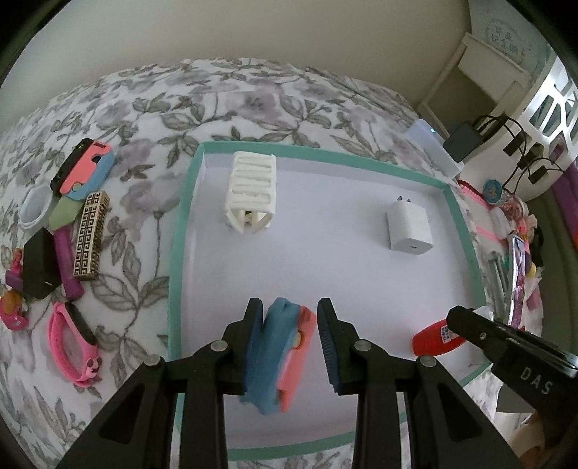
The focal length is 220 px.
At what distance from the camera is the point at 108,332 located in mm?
119

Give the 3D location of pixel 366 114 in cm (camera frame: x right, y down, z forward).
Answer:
(12.7, -21.5, 29.6)

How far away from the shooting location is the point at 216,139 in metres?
0.207

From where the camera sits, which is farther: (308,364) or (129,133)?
(129,133)

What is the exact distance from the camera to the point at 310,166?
20.4 centimetres

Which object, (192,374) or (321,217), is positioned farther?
(321,217)

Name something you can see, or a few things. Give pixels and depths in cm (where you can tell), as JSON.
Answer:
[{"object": "pink band", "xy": [73, 344]}, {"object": "small red bottle", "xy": [433, 339], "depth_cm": 13.9}, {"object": "white slatted clip", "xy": [250, 189], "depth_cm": 13.3}, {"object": "gold patterned bar", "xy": [92, 236]}, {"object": "white ring", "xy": [34, 209]}, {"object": "purple stick", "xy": [67, 267]}]

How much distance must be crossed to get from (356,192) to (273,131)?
0.117 m

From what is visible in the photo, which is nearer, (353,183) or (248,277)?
(248,277)

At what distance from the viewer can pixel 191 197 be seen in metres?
0.155

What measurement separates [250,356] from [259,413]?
8.1cm

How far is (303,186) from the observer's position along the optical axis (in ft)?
0.663

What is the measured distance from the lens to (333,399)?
0.135 m

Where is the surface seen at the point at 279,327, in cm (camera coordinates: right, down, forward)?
(-0.5, 4.3, 11.4)

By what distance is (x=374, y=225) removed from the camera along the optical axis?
0.204 metres

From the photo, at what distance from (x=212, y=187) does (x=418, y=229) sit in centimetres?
19.1

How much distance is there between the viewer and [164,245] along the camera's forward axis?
157mm

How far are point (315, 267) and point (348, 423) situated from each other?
0.433 feet
